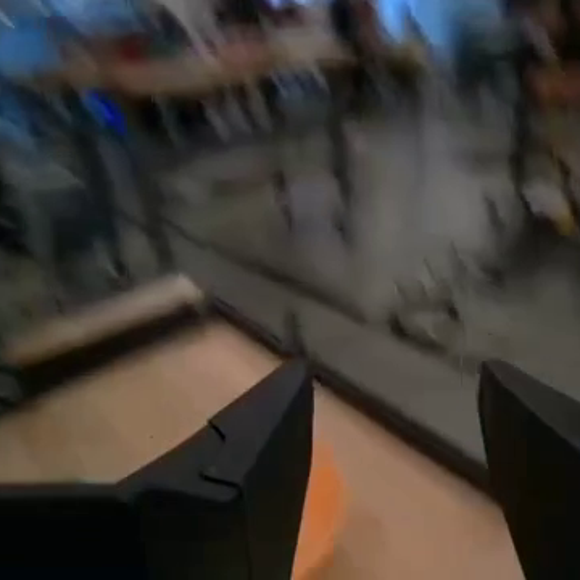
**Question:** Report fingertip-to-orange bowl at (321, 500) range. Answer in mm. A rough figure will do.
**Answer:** 344

